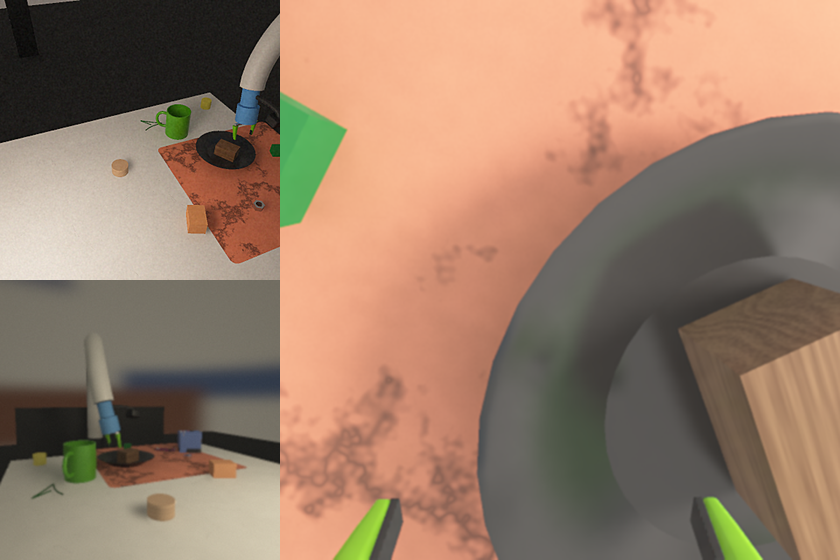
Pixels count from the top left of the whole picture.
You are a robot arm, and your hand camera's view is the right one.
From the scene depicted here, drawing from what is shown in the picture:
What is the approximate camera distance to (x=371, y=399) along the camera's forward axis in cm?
14.0

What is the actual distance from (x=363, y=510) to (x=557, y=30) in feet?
0.508

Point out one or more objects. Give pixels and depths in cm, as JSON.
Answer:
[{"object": "plate", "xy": [656, 266], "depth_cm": 13.6}, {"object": "block", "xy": [812, 417], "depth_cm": 11.8}]

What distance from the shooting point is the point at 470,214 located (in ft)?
0.439

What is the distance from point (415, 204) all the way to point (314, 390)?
0.063 m

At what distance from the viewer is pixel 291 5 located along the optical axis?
11.6cm

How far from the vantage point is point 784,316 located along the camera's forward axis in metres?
0.130

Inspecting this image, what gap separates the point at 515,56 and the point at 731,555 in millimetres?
131

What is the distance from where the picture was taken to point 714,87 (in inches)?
5.42

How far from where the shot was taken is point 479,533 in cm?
15.6

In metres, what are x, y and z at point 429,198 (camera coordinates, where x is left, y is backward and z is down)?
(0.037, -0.131, -0.023)

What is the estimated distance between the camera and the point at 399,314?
13.6cm

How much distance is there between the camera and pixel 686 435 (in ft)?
0.511

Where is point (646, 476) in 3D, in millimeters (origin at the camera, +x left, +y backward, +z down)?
(-28, -156, 65)
